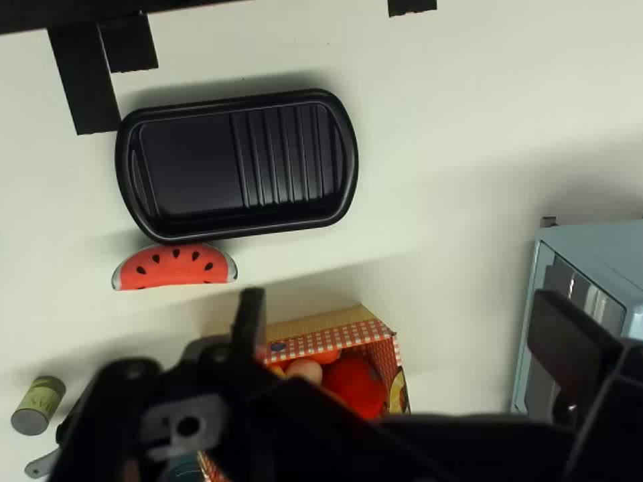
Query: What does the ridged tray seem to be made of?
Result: Black metal or plastic
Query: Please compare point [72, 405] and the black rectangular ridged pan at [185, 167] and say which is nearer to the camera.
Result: black rectangular ridged pan at [185, 167]
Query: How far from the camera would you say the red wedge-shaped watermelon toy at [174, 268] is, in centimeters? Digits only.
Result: 53.7
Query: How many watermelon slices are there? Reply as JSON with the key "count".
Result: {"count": 1}
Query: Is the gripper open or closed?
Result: The gripper appears to be open.
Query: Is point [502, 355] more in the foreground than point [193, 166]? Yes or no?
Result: no
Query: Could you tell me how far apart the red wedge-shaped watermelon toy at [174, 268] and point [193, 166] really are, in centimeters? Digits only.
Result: 11.6
